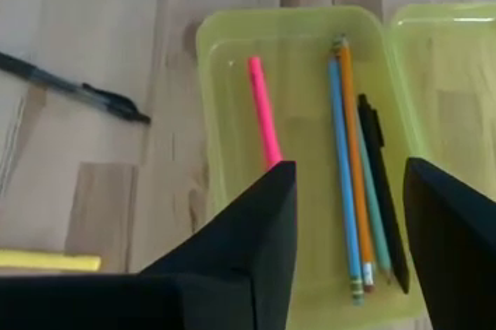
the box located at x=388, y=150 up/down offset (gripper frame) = 10.0 cm down
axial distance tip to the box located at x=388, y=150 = 20.9 cm
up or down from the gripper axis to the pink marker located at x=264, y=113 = down
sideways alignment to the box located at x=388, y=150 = 5.2 cm right
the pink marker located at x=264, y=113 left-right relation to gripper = left
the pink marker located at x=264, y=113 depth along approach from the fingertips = 20.4 cm
